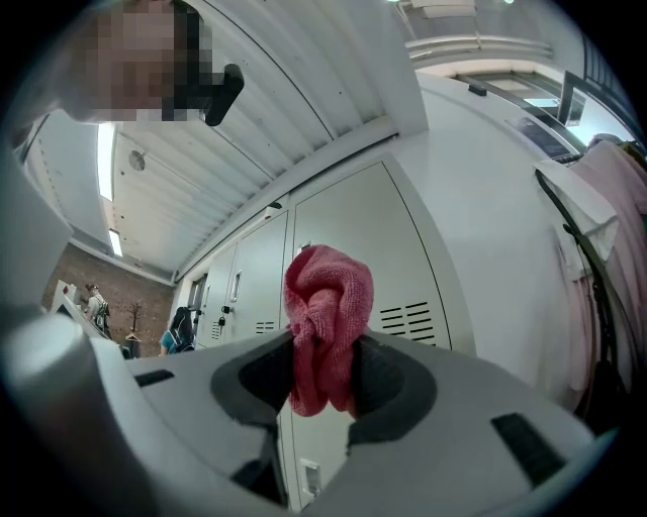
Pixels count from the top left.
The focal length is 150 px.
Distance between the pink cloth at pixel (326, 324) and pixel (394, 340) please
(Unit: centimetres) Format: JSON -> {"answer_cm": 4.2}
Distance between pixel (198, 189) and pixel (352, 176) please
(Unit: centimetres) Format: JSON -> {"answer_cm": 190.4}
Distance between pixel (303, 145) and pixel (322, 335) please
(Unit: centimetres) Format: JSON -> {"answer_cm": 150.9}
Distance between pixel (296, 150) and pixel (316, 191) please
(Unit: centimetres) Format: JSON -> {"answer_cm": 113.9}
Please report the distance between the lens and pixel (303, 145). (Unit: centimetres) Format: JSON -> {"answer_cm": 117.8}
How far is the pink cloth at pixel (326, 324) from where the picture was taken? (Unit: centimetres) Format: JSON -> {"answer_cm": 8.8}
